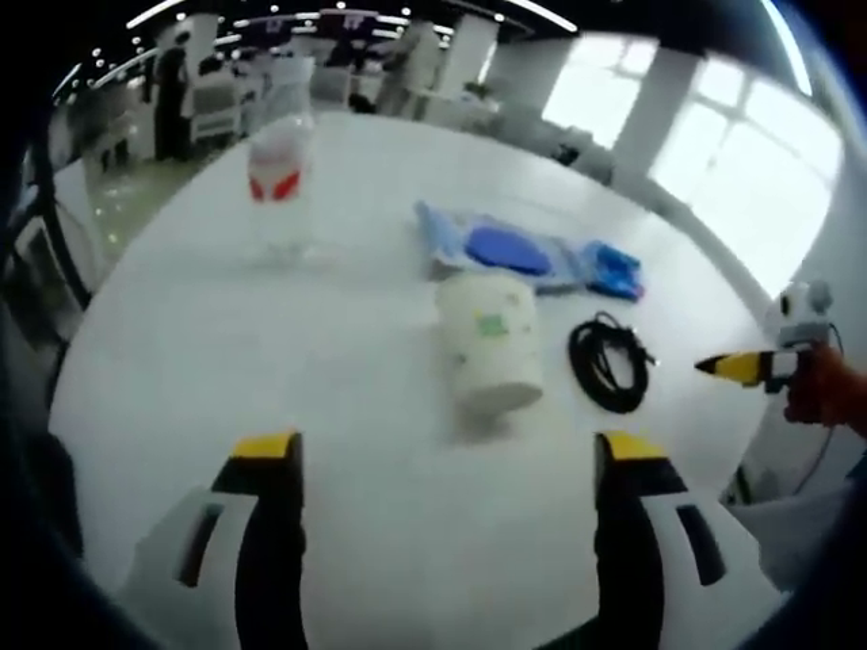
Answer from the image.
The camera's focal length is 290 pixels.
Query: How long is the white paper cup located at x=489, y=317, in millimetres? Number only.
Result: 90
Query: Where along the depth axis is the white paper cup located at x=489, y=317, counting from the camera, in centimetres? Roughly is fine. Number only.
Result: 17
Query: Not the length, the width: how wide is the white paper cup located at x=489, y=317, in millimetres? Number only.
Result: 58
